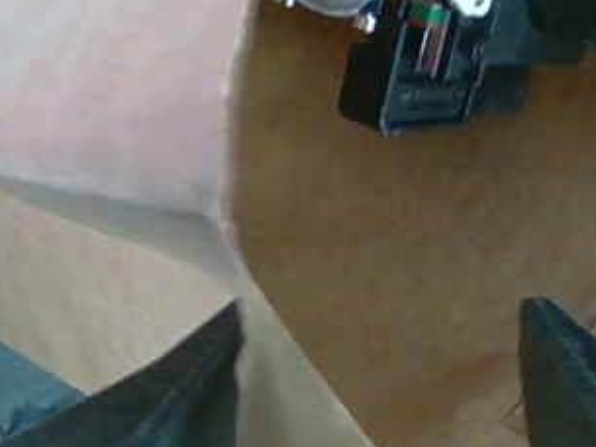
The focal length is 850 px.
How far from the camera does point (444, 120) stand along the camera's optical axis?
0.251 metres

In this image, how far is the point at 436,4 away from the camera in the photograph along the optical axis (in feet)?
0.691

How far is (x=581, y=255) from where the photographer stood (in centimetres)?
27.0

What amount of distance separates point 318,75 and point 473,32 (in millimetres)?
80

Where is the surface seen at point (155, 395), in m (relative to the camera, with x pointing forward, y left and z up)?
(0.097, 0.015, -0.019)

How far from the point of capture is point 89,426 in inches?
3.54

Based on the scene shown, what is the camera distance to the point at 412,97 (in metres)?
0.233

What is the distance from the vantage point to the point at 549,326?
0.392ft

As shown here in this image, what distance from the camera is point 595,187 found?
0.277 m

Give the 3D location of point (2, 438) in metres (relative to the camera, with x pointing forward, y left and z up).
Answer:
(0.393, 0.128, -0.094)

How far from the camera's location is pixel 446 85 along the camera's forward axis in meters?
0.242

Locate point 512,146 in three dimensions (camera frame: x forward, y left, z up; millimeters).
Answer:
(286, -75, 27)

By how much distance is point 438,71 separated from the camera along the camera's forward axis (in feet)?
0.727
